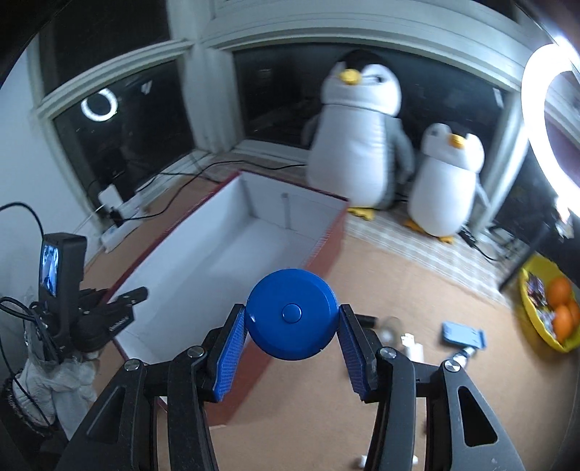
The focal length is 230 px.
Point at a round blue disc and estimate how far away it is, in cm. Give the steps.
Pixel: (293, 308)
Edge pixels: (245, 314), (338, 314)
Apparent size = 338 - 245 = 93 px
Actual size ~ 4.7 cm
Depth = focal length * actual size / apparent size = 230 * 4.7 / 93 = 11.6 cm
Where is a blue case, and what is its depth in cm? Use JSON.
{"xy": [458, 334], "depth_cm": 23.6}
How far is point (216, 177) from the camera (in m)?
0.52
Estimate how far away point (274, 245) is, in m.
0.37
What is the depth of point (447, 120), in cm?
29.2
